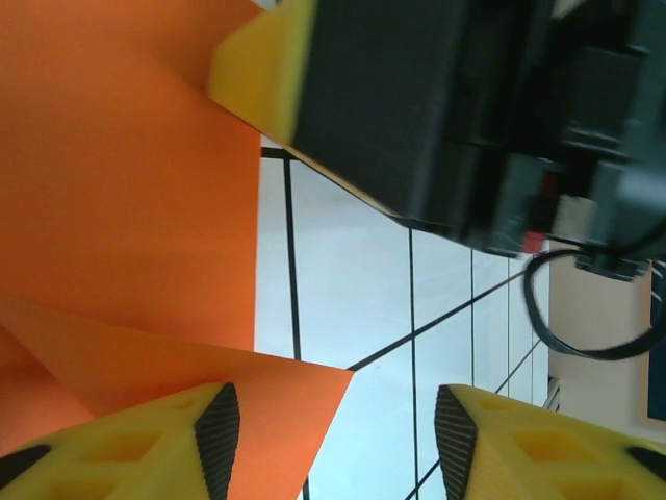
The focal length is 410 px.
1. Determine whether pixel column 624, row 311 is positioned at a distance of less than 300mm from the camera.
no
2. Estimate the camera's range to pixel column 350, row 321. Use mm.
198mm
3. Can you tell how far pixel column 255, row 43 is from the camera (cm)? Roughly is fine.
10cm
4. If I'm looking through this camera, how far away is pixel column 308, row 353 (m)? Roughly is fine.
0.18m
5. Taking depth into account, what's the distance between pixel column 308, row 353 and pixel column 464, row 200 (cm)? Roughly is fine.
10cm
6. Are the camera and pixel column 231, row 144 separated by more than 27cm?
no
